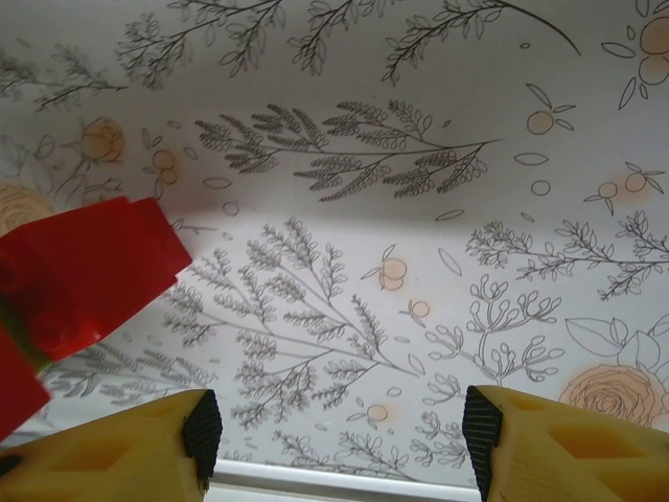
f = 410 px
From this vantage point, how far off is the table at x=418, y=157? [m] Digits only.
0.149
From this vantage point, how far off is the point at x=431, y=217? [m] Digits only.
0.155
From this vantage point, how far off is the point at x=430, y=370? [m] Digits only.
0.174
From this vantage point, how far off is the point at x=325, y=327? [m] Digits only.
0.174
